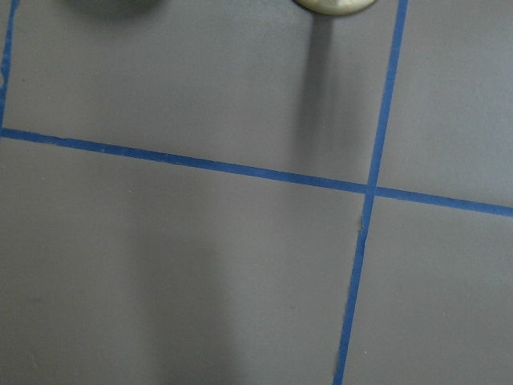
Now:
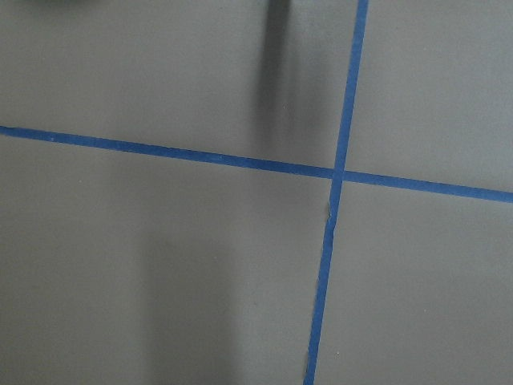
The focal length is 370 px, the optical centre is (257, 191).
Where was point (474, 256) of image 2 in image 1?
[488, 266]
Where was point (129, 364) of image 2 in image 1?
[172, 363]
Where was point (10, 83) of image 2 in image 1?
[62, 95]
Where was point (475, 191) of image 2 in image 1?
[492, 207]
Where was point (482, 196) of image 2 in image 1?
[498, 212]
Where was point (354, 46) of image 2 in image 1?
[389, 73]
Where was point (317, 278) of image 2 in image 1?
[349, 284]
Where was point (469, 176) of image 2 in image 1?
[486, 194]
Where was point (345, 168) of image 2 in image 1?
[377, 184]
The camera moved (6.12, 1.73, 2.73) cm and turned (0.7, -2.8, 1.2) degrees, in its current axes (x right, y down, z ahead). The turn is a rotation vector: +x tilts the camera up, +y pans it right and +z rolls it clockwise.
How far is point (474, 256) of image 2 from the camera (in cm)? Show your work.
In image 1: (488, 266)
Lens distortion: small
With the camera's turn undone = (488, 266) rotated by (-0.7, 2.8, -1.2) degrees = (516, 268)
Shift in x = 516 − 474 = 42 px
Pixels from centre = 516 − 257 = 259 px
Depth = (focal length × move right − pixels from centre × move ahead) ÷ shift = (370 × 6.12 − 259 × 2.73) ÷ 42 = (2264.4 − 707.07) ÷ 42 = 1557.33 ÷ 42 = 37.1 cm
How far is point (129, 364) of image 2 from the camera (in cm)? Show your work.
In image 1: (172, 363)
Lens distortion: small
With the camera's turn undone = (172, 363) rotated by (-0.7, 2.8, -1.2) degrees = (194, 368)
Shift in x = 194 − 129 = 65 px
Pixels from centre = 194 − 257 = -63 px
Depth = (focal length × move right − pixels from centre × move ahead) ÷ shift = (370 × 6.12 − (-63) × 2.73) ÷ 65 = (2264.4 − (-171.99)) ÷ 65 = 2436.39 ÷ 65 = 37.5 cm
